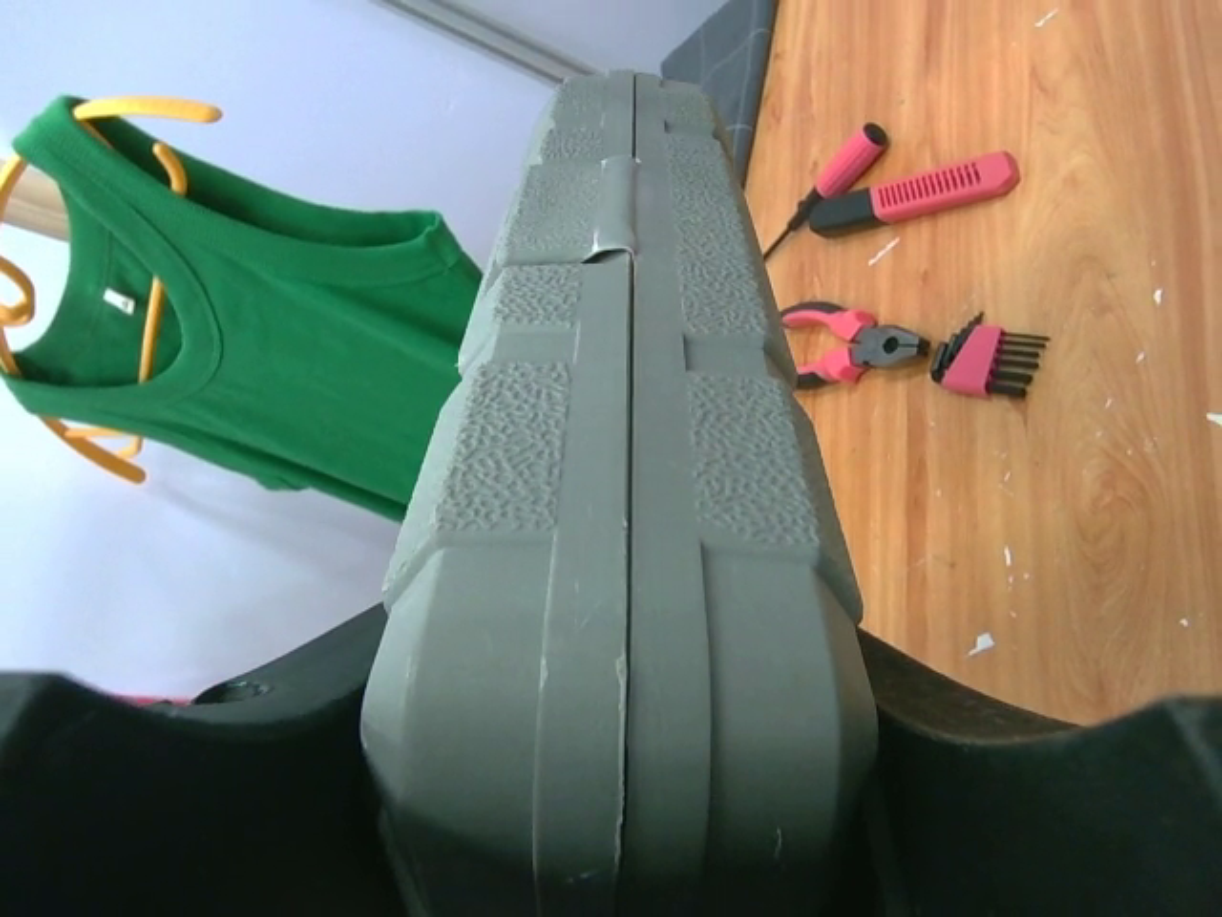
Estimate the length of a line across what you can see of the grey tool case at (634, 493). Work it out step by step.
True size: about 4.6 cm
Edge pixels: (415, 496), (829, 492)
Size in pixels = sqrt((829 - 415)^2 + (496 - 492)^2) = 414 px
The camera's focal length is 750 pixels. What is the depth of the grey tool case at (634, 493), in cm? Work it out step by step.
Distance from the camera = focal length * true size / size in pixels = 750 * 4.6 / 414 = 8.3 cm
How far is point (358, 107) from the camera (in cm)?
79.6
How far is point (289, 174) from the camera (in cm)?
74.8
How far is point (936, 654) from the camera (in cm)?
36.1
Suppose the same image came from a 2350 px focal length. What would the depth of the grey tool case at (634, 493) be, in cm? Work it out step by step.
Distance from the camera = focal length * true size / size in pixels = 2350 * 4.6 / 414 = 26.1 cm
